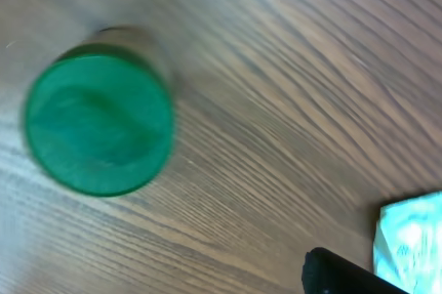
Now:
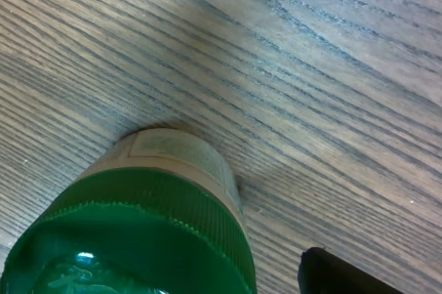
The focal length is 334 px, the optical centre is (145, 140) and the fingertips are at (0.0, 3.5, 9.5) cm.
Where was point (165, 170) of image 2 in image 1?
[126, 46]
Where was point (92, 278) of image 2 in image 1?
[85, 100]
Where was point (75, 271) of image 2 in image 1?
[74, 96]
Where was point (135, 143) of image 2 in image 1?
[105, 35]
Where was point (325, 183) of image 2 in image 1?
[230, 85]
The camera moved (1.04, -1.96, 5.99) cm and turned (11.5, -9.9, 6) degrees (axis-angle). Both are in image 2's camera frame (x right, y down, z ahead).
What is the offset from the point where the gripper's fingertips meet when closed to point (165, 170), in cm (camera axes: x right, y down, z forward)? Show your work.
Same point in image 1: (126, 46)
Lens distortion: small
Corrected for the turn = (126, 46) rotated by (-11.5, 9.9, -6) degrees = (178, 115)
Parallax in y = 115 − 170 = -55 px
Pixels from centre = 115 − 140 = -25 px
Depth = (focal length × move down − pixels from centre × move ahead) / parallax = (334 × (-1.96) − (-25) × 5.99) / (-55) = (-654.64 − (-149.75)) / (-55) = -504.89 / (-55) = 9.2 cm
Right of the camera = (x − centre x) × depth / focal length = (165 − 145) × 9.2 / 334 = 0.6 cm
Down from the camera = (y − centre y) × depth / focal length = (170 − 140) × 9.2 / 334 = 0.8 cm
Offset = (right, down, depth) − fingertips = (0.6, 0.8, 9.2) − (0.0, 3.5, 9.5) = (0.6, -2.7, -0.3) cm
Between the fingers? no
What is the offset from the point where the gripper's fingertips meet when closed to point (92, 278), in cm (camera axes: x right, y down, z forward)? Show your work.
Same point in image 1: (85, 100)
Lens distortion: small
Corrected for the turn = (85, 100) rotated by (-11.5, 9.9, -6) degrees = (143, 171)
Parallax in y = 171 − 278 = -107 px
Pixels from centre = 171 − 140 = 31 px
Depth = (focal length × move down − pixels from centre × move ahead) / parallax = (334 × (-1.96) − 31 × 5.99) / (-107) = (-654.64 − 185.69) / (-107) = -840.33 / (-107) = 7.9 cm
Right of the camera = (x − centre x) × depth / focal length = (92 − 145) × 7.9 / 334 = -1.3 cm
Down from the camera = (y − centre y) × depth / focal length = (278 − 140) × 7.9 / 334 = 3.3 cm
Offset = (right, down, depth) − fingertips = (-1.3, 3.3, 7.9) − (0.0, 3.5, 9.5) = (-1.3, -0.2, -1.6) cm
Between the fingers? yes
